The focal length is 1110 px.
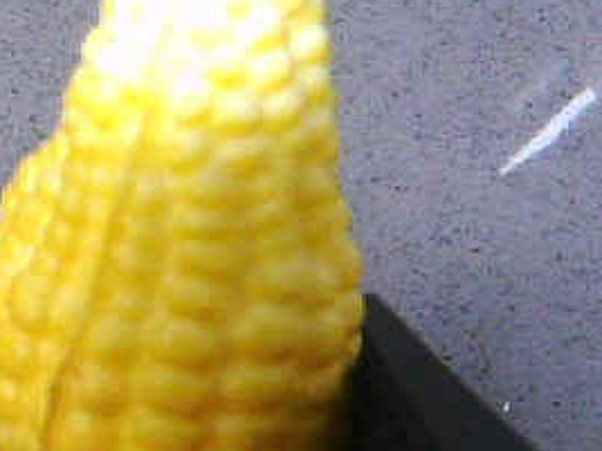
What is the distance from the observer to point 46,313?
0.306 ft

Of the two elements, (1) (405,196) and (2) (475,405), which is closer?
(2) (475,405)

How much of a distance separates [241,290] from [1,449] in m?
0.025

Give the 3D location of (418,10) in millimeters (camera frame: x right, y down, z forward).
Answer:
(51, -93, 480)

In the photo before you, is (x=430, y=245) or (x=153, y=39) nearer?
(x=153, y=39)

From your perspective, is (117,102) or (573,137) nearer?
(117,102)

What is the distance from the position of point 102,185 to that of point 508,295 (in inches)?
14.60

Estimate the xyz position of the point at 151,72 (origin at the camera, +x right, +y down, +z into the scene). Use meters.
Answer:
(-0.012, -0.013, 0.091)

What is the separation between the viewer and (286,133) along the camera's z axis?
0.309 ft

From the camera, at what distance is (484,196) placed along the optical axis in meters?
0.459

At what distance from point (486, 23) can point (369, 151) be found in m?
0.081

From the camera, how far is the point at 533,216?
1.509 ft

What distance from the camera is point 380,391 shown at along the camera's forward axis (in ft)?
0.327

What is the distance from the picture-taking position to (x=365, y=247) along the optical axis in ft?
1.455

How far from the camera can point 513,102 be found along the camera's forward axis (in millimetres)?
474

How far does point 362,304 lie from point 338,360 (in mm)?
10

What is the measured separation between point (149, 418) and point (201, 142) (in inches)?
0.91

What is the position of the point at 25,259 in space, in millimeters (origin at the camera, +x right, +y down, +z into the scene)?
(-24, 3, 96)

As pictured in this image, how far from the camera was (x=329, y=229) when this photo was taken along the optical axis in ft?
0.326

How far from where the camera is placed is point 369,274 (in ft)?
1.445

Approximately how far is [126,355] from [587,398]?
14.72 inches
